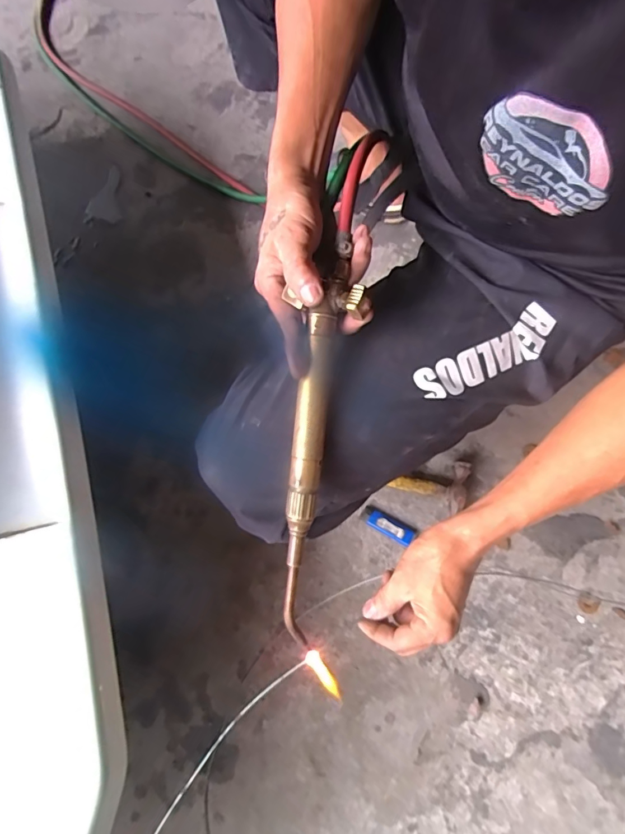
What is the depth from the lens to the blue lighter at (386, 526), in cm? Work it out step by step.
Edge pixels: (363, 511), (414, 539)
Real size across the line of sight ≈ 8.3 cm
Size in the image = √((414 − 363)² + (539 − 511)²) = 58 px
Focal length ≈ 440 px
Depth = focal length × real size / size in the image = 440 × 8.3 / 58 = 63.0 cm
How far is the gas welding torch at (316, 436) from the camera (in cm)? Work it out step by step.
Edge pixels: (350, 231), (287, 631)
Real size across the line of sight ≈ 35.1 cm
Size in the image = √((350 − 287)² + (631 − 231)²) = 405 px
Depth = focal length × real size / size in the image = 440 × 35.1 / 405 = 38.1 cm
